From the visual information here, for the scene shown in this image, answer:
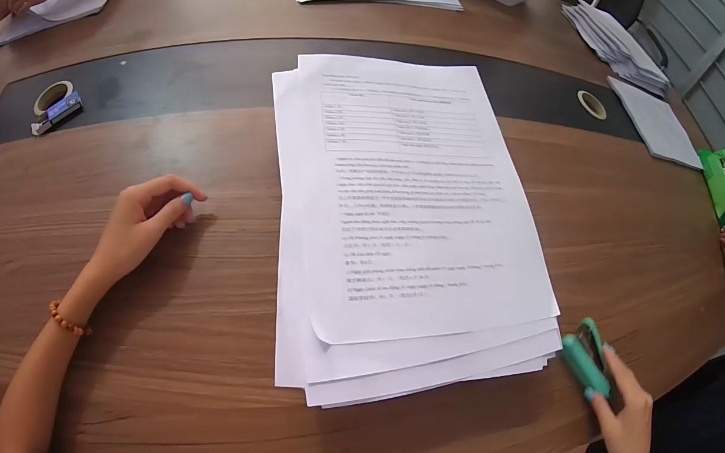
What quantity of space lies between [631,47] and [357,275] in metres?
1.00

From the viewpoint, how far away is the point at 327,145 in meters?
0.32

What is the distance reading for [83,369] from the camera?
9.42 inches

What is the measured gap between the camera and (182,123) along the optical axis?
0.37 metres

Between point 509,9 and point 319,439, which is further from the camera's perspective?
point 509,9

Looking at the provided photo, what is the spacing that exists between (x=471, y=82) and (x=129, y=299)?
0.43m

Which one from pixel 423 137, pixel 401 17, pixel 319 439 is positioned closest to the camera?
pixel 319 439

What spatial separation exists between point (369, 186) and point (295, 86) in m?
0.13

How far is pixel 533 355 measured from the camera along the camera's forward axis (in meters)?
0.26

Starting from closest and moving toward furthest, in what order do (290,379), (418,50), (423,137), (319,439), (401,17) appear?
1. (290,379)
2. (319,439)
3. (423,137)
4. (418,50)
5. (401,17)

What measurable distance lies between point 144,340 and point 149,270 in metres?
0.07

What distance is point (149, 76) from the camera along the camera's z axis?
39.8 centimetres

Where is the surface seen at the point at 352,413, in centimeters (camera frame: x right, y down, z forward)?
(-0.6, 15.4, 27.1)

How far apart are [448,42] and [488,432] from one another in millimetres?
554

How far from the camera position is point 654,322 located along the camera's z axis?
346mm

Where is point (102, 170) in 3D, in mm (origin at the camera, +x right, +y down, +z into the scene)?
(-284, -66, 323)

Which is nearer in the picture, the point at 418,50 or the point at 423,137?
the point at 423,137

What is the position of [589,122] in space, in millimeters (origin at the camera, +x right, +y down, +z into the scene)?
(407, -189, 538)

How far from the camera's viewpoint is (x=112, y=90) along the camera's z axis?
381 millimetres

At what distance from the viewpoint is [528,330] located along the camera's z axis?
0.26 metres

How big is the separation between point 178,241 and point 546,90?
600 millimetres

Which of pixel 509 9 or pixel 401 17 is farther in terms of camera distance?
pixel 509 9

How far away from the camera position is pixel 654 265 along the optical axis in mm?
393
